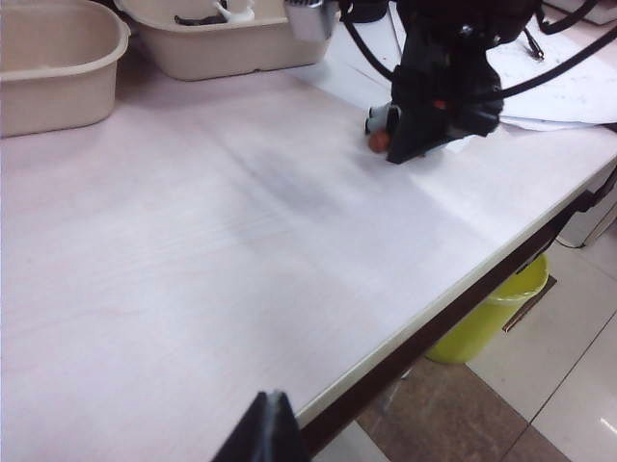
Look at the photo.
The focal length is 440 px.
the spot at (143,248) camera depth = 23.1 cm.
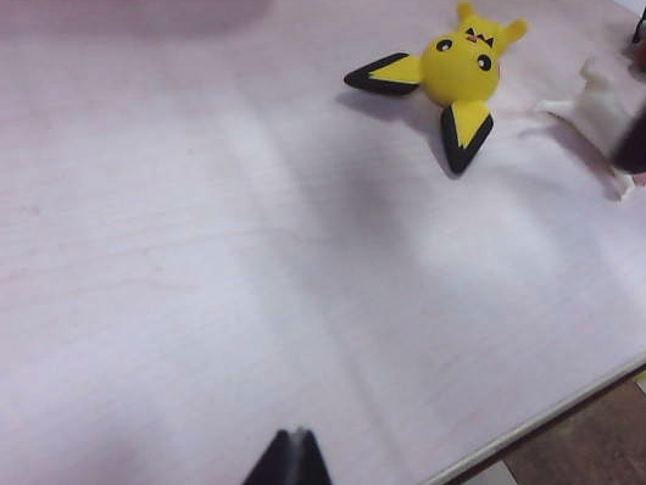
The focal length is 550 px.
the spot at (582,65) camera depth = 26.4 cm.
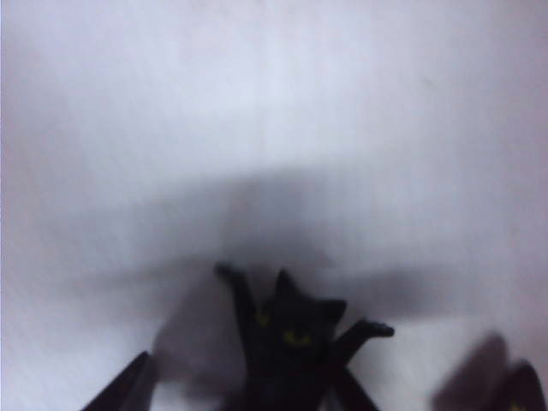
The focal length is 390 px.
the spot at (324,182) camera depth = 10.2 cm.
